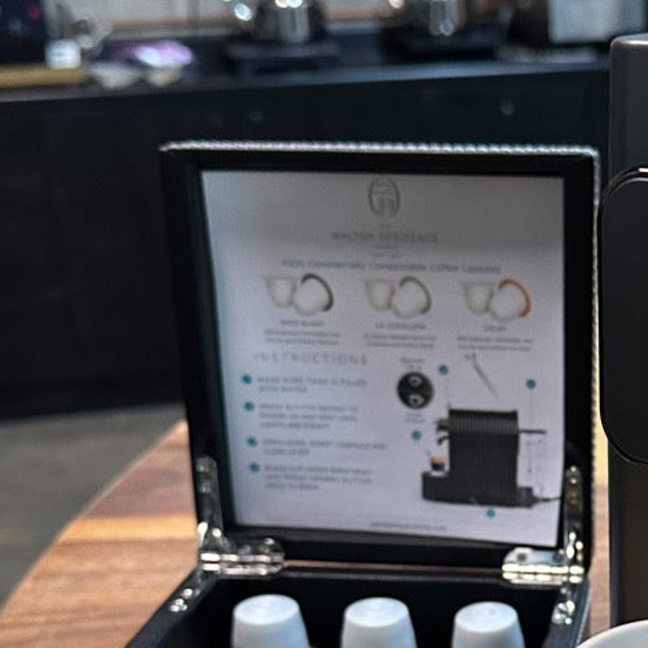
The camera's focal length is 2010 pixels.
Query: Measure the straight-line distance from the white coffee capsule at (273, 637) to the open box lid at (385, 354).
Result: 13.6 centimeters
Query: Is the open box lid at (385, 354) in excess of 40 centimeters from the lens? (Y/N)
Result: Y
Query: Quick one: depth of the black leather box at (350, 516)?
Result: 90.5 centimeters
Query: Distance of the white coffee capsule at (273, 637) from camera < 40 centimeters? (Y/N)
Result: N
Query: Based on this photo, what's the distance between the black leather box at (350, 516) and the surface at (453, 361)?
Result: 9.0 centimeters
